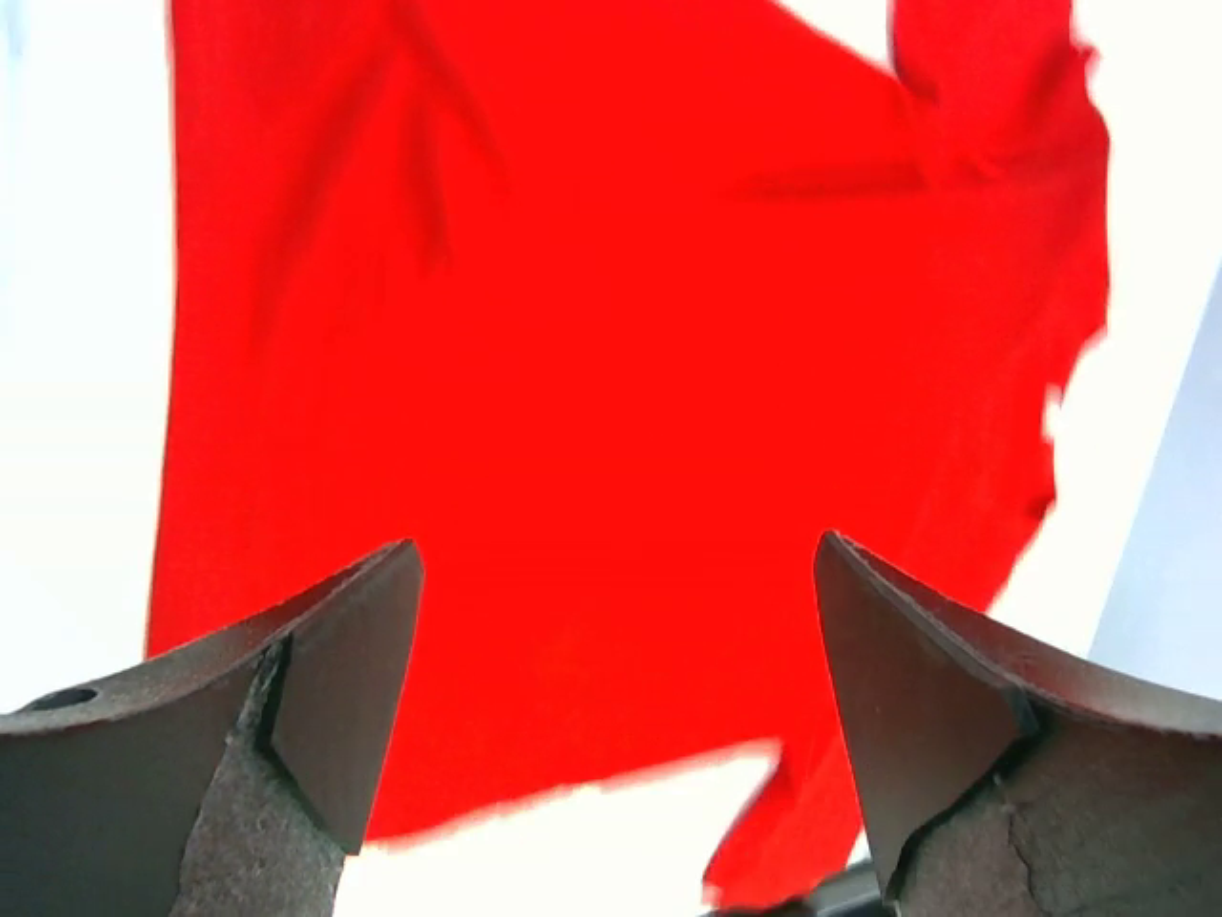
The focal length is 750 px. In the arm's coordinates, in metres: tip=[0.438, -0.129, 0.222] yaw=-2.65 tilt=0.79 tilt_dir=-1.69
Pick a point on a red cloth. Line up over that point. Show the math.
Red cloth: at (604, 300)
Spot straight below the gripper: (380, 404)
Error right in the picture ≈ 0.109 m
Error up in the picture ≈ 0.040 m
Picture right, in the arm's axes = (cos(yaw), sin(yaw)) = (cos(-2.65), sin(-2.65)) = (-0.882, -0.472)
Picture up, in the arm's axes = (-sin(yaw), cos(yaw)) = (0.472, -0.882)
Move = error right × picture right + error up × picture up = 0.109 × (-0.882, -0.472) + 0.040 × (0.472, -0.882) = (-0.077, -0.087) m
New position = tip + move = (0.438, -0.129) + (-0.077, -0.087) = (0.361, -0.216) m
Distance to move = √((-0.077)² + (-0.087)²) = 0.116 m
Lined up to begin with (within 0.02 m)? 0.116 ≥ 0.02, so no
